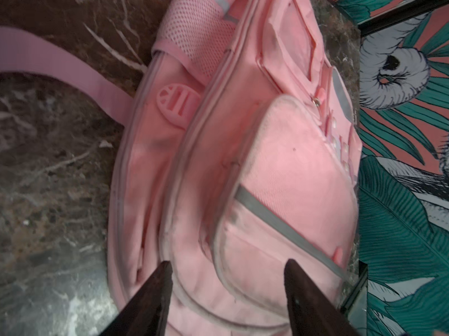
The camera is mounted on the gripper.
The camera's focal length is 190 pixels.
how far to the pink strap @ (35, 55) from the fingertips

Around 17.9 cm, I'd say.

